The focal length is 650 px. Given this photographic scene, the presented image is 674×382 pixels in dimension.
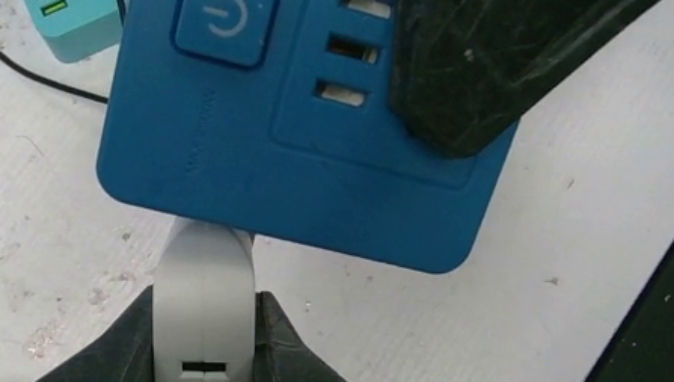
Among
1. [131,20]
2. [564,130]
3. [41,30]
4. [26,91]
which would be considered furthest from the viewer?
[564,130]

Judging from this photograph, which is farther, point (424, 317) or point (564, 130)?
point (564, 130)

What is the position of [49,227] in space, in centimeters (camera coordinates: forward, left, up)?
(31.1, 14.5, -1.8)

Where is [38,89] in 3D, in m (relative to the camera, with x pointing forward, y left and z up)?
(0.324, 0.156, 0.053)

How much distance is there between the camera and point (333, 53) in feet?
0.31

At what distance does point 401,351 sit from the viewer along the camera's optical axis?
12.72 inches

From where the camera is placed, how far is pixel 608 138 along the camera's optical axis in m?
0.36

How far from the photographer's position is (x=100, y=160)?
0.09 meters

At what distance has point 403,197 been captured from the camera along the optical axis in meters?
0.10

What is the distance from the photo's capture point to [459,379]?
324mm

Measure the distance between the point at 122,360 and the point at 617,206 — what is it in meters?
0.31

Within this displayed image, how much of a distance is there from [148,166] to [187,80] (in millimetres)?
14

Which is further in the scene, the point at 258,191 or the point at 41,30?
the point at 41,30

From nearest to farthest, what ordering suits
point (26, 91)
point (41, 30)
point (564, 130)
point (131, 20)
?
point (131, 20) < point (41, 30) < point (26, 91) < point (564, 130)

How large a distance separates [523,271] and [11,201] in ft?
0.85

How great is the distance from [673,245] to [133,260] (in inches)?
10.60

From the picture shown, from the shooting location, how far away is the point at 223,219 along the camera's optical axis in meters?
0.10

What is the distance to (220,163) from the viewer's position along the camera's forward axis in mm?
94

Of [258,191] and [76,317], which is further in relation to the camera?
[76,317]

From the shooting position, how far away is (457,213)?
103 mm

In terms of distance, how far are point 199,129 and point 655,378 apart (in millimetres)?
314

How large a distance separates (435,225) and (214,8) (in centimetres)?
4.6

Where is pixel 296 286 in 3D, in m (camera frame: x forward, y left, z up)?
(0.322, 0.021, -0.047)
